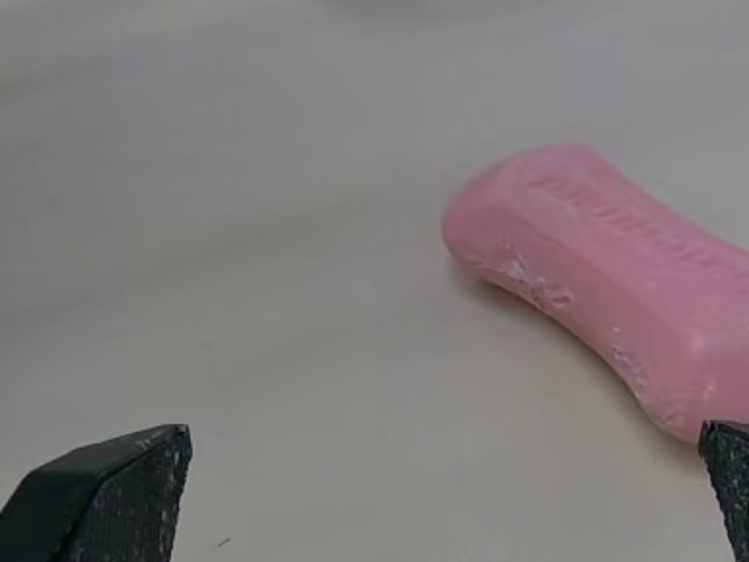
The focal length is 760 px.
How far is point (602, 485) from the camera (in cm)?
14.7
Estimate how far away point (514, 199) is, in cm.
17.1
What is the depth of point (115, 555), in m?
0.075
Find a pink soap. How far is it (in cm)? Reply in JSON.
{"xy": [637, 284], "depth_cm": 15.2}
